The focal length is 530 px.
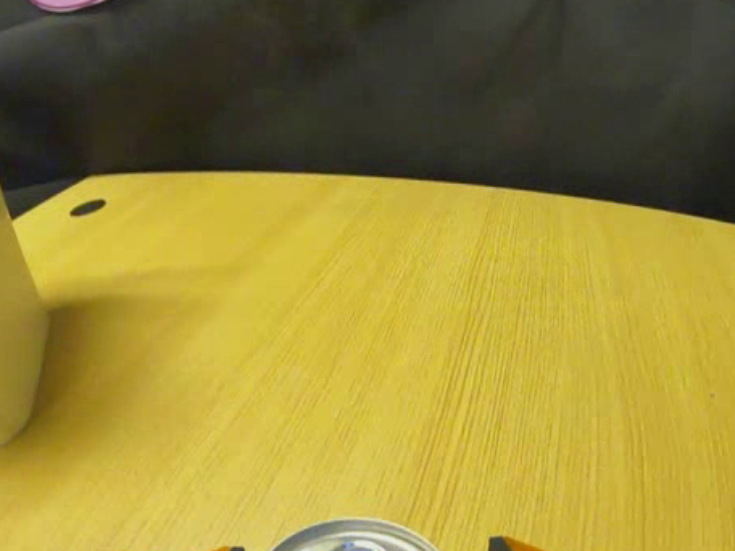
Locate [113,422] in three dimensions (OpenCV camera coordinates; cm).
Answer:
(-16.0, 9.9, 29.5)

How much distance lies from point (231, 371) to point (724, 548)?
32.8 centimetres

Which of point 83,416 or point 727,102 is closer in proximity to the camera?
point 83,416

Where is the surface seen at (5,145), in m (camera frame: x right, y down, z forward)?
(-0.613, -0.295, 0.750)

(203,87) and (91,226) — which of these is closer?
(91,226)

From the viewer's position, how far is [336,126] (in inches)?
29.00

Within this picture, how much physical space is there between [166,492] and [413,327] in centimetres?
21.4

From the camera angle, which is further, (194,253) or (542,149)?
(542,149)

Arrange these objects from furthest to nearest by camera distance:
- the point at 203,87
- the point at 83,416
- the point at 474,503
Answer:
1. the point at 203,87
2. the point at 83,416
3. the point at 474,503

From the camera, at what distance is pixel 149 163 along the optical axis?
2.635ft

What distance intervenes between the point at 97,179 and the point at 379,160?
18.12 inches

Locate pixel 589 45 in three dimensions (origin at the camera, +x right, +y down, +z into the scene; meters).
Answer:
(0.281, -0.349, 0.587)

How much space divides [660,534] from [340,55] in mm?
695

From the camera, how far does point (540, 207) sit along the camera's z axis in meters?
0.61

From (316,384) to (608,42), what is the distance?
602 mm

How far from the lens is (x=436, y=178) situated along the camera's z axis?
0.75 m

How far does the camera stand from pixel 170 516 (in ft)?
0.76

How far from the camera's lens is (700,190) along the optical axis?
64.7 cm

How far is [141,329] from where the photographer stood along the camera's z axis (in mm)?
390

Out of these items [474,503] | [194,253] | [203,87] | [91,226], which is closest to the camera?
[474,503]

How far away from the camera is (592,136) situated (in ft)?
2.15

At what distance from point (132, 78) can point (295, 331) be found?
0.60 metres

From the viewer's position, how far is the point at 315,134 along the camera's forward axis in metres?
0.75
